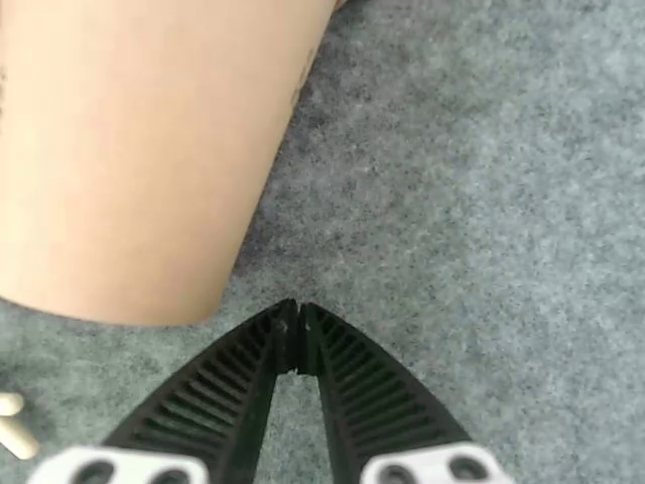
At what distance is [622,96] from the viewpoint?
0.494 ft

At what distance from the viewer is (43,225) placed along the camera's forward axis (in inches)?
3.42

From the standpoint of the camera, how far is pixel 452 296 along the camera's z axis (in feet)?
0.484

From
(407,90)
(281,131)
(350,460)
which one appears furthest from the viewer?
(407,90)

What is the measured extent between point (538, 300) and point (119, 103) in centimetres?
13.3

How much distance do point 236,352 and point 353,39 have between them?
0.105m

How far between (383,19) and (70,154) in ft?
0.359

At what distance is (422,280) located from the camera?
147 mm

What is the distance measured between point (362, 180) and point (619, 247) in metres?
0.086

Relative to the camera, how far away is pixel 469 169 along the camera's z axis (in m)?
0.148

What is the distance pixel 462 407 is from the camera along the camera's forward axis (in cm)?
14.6

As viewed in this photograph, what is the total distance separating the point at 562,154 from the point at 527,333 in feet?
0.193

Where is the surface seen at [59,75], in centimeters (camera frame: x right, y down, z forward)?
(-4.5, -2.9, 8.1)

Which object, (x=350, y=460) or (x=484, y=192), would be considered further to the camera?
(x=484, y=192)

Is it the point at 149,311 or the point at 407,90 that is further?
the point at 407,90

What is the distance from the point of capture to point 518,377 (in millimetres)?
147

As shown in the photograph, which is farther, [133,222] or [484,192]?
[484,192]

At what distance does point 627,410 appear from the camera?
5.83 inches

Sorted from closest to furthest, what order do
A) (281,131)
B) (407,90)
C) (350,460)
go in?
(350,460) → (281,131) → (407,90)

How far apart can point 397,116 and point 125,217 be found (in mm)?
94

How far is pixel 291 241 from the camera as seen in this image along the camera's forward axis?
5.72 inches

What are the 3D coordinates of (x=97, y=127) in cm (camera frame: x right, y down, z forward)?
(-4.0, -2.0, 8.3)

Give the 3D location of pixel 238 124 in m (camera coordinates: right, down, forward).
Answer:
(-0.016, -0.023, 0.093)
